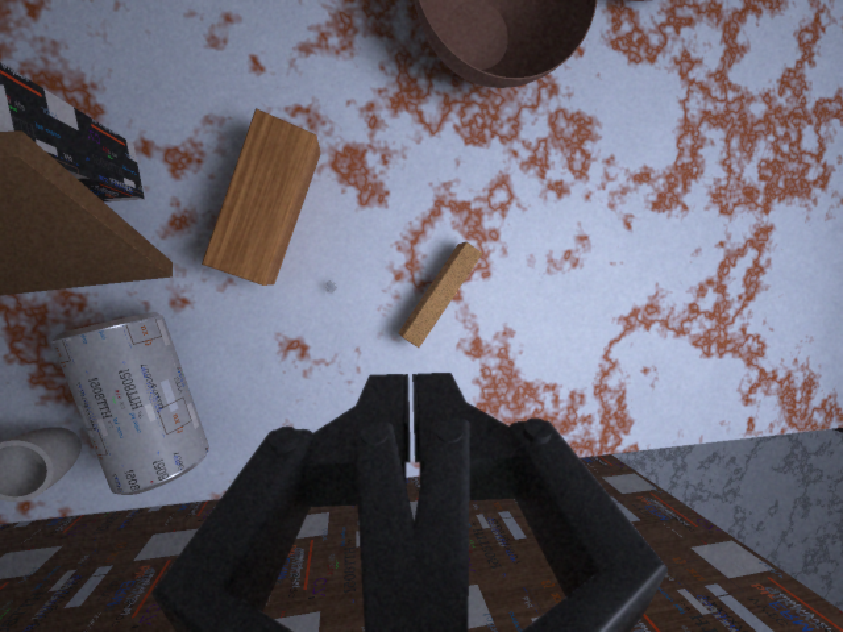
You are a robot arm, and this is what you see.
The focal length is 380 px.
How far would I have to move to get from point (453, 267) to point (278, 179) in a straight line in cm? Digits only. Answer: 15.4
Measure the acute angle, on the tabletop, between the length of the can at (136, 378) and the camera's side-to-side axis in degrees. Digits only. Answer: 76
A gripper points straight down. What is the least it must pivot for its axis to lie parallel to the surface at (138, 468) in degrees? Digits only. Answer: 84
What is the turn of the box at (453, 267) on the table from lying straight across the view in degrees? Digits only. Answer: 55
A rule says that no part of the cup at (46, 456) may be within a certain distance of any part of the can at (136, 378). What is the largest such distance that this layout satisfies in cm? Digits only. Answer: 3.0
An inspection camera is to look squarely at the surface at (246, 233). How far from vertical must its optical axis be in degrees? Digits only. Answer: 0
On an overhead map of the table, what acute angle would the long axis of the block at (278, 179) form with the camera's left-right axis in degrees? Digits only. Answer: 69
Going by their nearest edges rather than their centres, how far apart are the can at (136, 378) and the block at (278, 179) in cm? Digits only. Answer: 5.3
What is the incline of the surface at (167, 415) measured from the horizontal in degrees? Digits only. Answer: 53
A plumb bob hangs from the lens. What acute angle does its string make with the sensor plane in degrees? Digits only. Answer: 78
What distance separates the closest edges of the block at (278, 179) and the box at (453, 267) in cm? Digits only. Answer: 11.6
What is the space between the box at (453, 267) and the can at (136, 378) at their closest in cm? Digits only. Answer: 17.4
